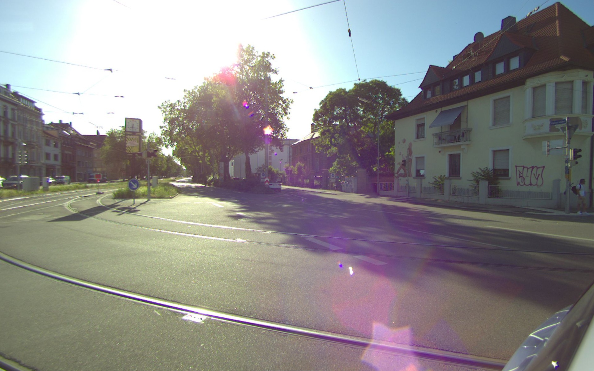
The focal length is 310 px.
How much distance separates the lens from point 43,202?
649 inches

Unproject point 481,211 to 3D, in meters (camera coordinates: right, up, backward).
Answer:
(8.88, -1.36, -14.44)

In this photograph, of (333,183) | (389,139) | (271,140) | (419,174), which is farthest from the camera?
(333,183)

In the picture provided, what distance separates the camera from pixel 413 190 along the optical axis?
92.3 ft

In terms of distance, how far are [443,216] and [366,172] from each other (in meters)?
20.7

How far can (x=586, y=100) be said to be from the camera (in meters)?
16.4

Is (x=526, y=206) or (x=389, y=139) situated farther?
(x=389, y=139)

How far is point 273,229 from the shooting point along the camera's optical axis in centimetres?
848

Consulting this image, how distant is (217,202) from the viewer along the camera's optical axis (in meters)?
17.4

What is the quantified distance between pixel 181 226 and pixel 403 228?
6.51 m

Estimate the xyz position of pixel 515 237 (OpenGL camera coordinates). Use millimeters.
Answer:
(5537, -1338, -7651)

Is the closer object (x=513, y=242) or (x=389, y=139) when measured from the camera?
(x=513, y=242)

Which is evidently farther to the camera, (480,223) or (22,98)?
(22,98)

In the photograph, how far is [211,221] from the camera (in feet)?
32.6

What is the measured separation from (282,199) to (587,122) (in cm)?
1755

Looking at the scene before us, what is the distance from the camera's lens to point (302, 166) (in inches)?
2254

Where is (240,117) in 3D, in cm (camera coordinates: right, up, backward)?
(-726, 861, -4281)

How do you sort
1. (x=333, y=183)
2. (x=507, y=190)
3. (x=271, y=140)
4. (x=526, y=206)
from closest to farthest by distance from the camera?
(x=526, y=206)
(x=507, y=190)
(x=271, y=140)
(x=333, y=183)

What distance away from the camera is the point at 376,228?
29.7 ft

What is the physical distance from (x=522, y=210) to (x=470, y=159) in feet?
25.8

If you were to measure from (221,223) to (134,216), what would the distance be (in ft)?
12.3

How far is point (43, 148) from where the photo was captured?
67.3 metres

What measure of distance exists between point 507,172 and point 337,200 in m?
11.1
